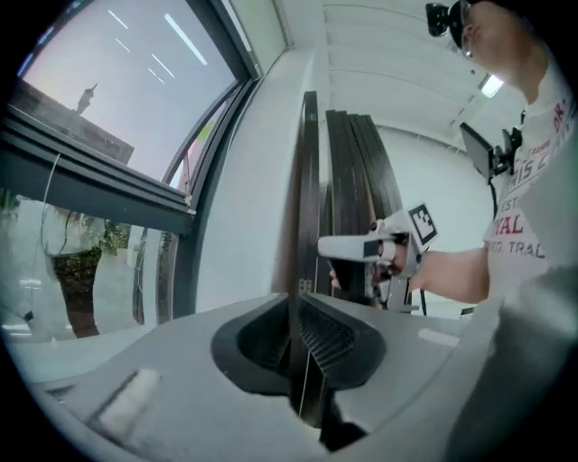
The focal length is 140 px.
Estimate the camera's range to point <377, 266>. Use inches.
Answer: 7.7
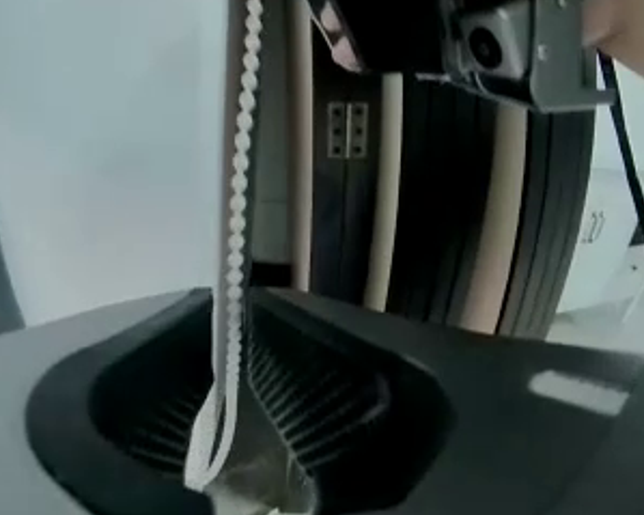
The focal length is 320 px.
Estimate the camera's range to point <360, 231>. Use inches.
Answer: 13.3
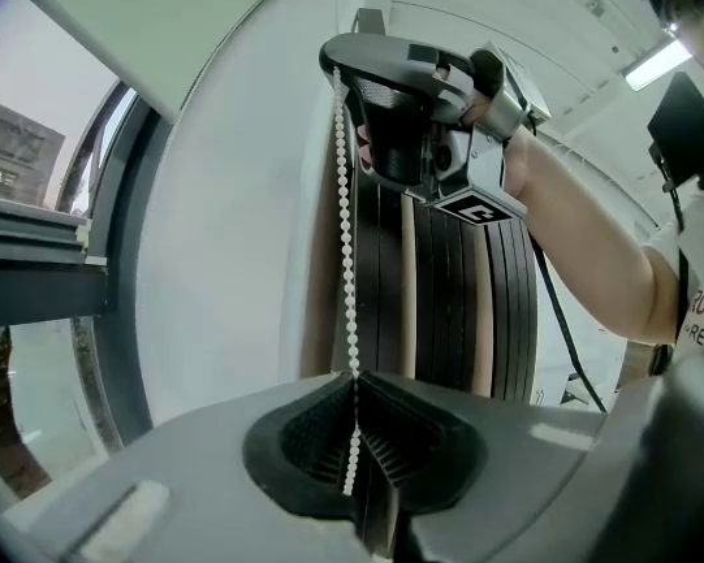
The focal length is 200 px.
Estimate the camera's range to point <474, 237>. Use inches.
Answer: 13.7
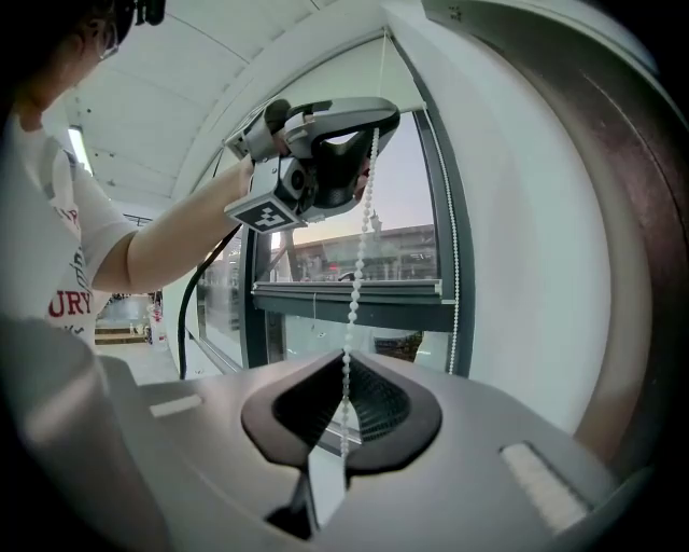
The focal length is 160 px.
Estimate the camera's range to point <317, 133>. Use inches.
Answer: 4.6
